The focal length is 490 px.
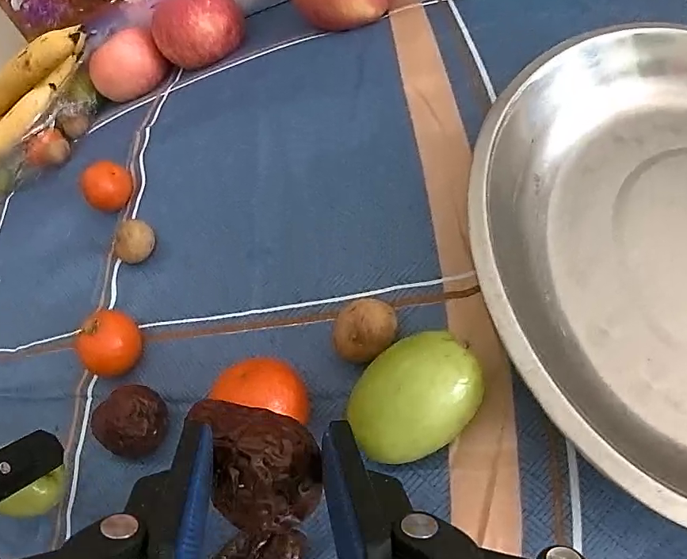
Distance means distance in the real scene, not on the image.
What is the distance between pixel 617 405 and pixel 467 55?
0.663 ft

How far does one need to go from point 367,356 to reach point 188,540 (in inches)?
4.69

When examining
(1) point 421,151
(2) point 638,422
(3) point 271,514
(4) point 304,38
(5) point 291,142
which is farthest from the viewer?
(4) point 304,38

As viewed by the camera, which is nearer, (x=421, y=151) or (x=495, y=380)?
(x=495, y=380)

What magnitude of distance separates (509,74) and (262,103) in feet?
0.519

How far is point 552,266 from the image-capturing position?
0.185 metres

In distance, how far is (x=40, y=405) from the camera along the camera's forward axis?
0.812ft

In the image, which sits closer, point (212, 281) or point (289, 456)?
point (289, 456)

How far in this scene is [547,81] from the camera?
20.1 centimetres

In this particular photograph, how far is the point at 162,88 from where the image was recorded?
1.246 ft

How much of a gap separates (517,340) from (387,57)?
208mm

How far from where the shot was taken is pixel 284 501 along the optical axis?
0.118 metres

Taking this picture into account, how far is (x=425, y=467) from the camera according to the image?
16.7 cm

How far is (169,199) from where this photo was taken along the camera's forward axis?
29.3cm

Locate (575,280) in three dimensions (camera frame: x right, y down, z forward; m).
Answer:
(0.094, -0.001, 0.180)

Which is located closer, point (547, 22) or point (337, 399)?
point (337, 399)

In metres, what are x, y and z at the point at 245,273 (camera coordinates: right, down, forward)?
(-0.049, -0.003, 0.241)

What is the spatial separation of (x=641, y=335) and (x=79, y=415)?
0.905ft

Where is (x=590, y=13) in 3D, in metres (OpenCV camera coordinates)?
(0.164, -0.168, 0.249)

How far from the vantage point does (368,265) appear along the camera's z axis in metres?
0.219

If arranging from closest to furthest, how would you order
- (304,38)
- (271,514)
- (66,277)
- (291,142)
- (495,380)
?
(271,514), (495,380), (291,142), (66,277), (304,38)

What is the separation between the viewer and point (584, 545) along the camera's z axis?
0.436 feet
